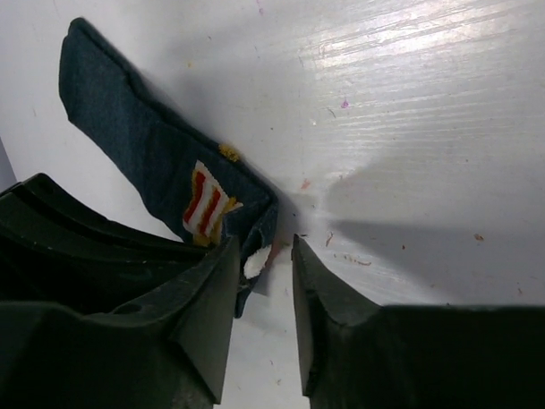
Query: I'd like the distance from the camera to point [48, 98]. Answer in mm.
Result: 353 mm
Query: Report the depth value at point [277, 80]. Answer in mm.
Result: 152 mm
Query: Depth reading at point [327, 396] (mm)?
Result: 65 mm
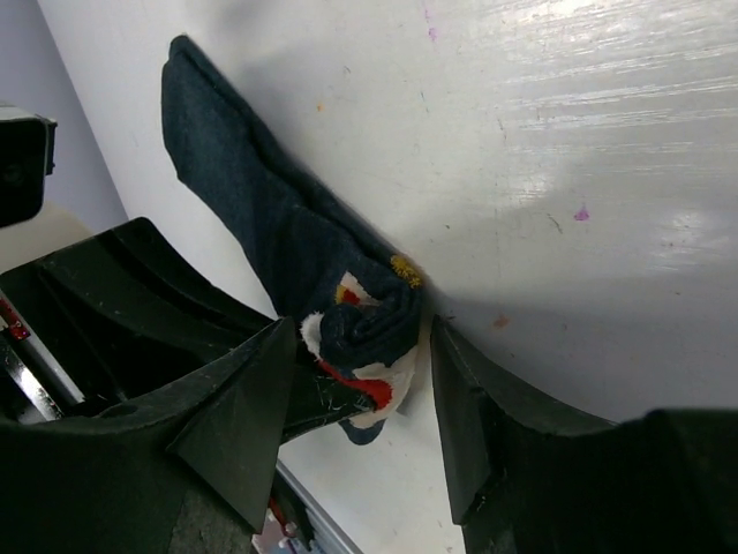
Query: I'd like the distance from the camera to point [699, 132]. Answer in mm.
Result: 73 mm
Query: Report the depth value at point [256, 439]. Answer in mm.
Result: 103 mm
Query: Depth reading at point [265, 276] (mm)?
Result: 211 mm
